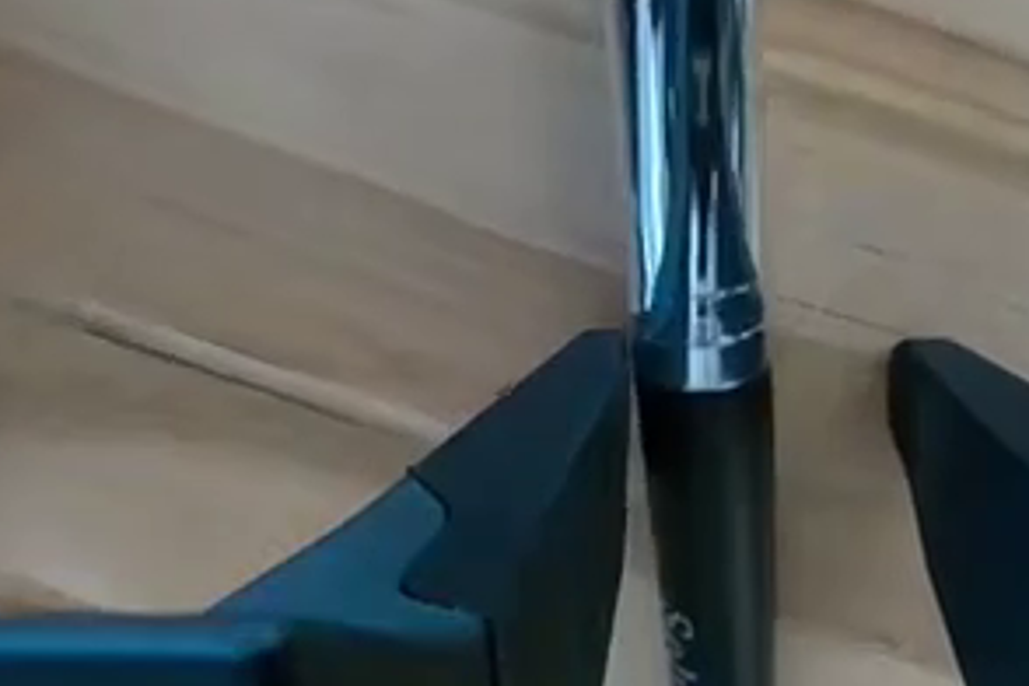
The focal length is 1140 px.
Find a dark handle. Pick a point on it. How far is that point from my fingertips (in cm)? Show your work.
Where the fingertips would meet: pixel (792, 396), depth ≈ 11.0 cm
Dark handle: pixel (705, 428), depth ≈ 9.6 cm
Forward = object depth − fingertip depth = 9.6 − 11.0 = -1.4 cm
Right of the fingertips ≈ -0.9 cm
Down from the fingertips ≈ 0.0 cm
Distance = √(forward² + right² + down²) = √((-1.4)² + (-0.9)² + 0.0²) = 1.7 cm
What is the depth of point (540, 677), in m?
0.066
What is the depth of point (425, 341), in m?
0.107
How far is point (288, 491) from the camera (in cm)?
11.8
